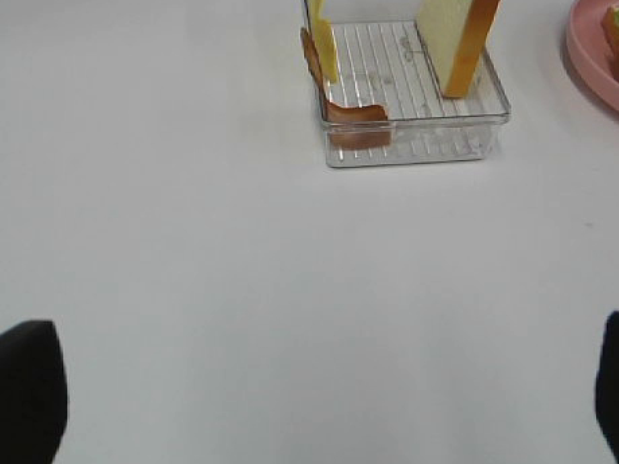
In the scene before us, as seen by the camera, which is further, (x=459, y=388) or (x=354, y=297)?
(x=354, y=297)

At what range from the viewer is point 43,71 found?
1.752 feet

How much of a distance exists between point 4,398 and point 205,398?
28.0 cm

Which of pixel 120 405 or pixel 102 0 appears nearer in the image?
pixel 120 405

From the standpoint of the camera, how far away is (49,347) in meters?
0.116

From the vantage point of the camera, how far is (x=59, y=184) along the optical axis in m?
0.465

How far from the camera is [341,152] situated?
47.8cm

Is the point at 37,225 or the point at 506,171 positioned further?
the point at 506,171

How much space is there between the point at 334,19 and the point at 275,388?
1.148 ft

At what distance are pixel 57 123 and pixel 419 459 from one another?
348 mm

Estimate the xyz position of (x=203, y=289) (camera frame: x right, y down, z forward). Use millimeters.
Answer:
(-65, 35, 416)

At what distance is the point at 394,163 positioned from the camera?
1.581 feet

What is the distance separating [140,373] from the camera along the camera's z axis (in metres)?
0.383

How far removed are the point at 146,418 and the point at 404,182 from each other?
9.12 inches

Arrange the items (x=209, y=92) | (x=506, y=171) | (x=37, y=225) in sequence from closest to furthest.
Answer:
(x=37, y=225) → (x=506, y=171) → (x=209, y=92)

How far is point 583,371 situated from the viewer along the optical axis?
387mm

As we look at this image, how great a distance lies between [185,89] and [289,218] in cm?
15.5

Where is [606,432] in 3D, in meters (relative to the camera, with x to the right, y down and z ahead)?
(0.053, 0.036, 0.120)

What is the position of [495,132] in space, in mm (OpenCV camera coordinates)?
(134, -71, 469)

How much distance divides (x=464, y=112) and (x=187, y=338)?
0.913 ft

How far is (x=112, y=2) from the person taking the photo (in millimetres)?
593

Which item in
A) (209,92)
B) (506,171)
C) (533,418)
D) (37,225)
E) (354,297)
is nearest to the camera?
(533,418)

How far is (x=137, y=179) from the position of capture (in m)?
0.469
